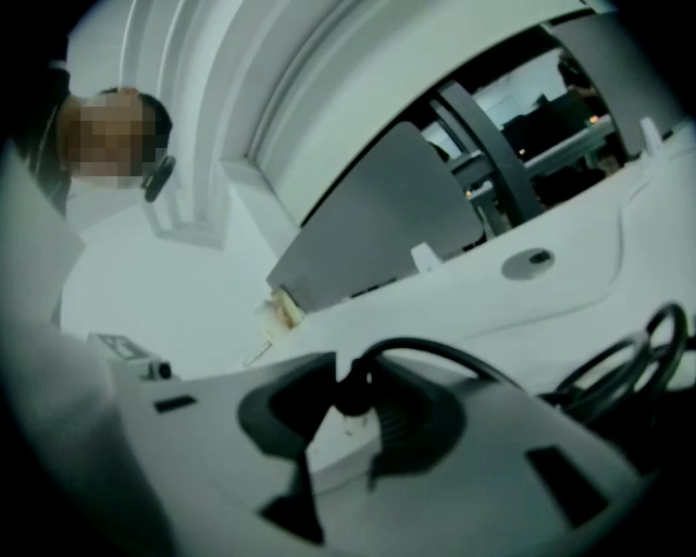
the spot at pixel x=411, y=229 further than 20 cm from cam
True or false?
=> true
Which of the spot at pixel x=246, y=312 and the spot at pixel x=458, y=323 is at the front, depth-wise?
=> spot at pixel x=458, y=323
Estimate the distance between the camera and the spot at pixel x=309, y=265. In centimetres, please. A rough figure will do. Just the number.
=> 51
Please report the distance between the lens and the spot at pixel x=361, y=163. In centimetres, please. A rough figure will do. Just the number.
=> 28
